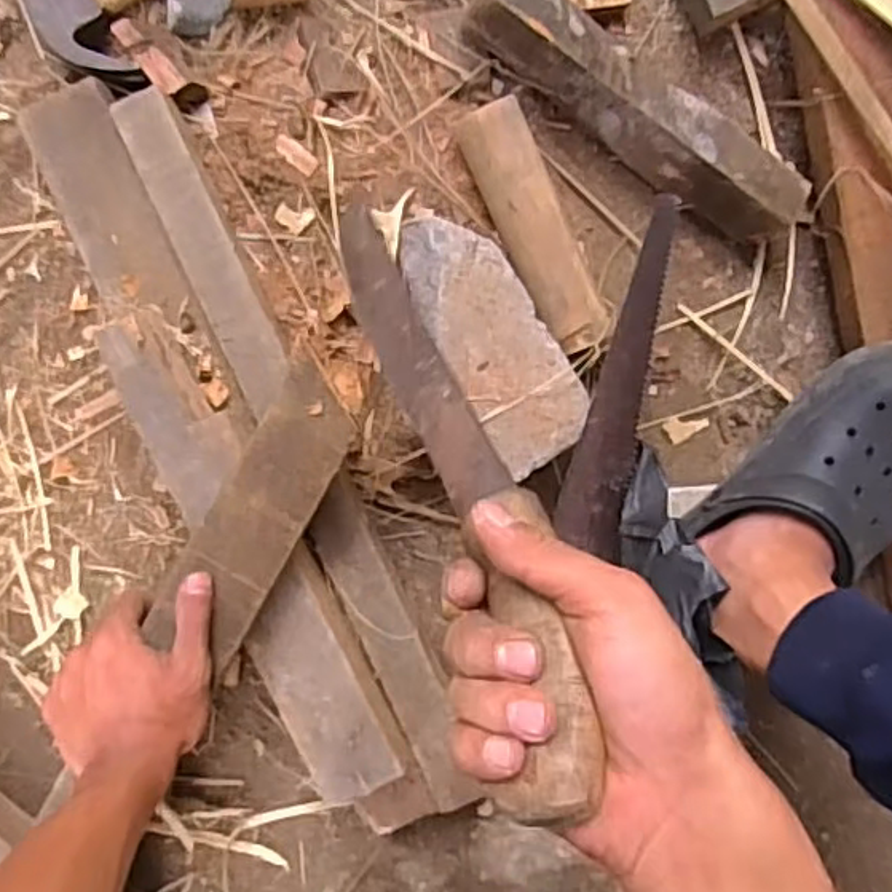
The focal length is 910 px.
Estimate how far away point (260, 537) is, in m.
0.55
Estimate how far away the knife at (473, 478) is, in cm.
40.7
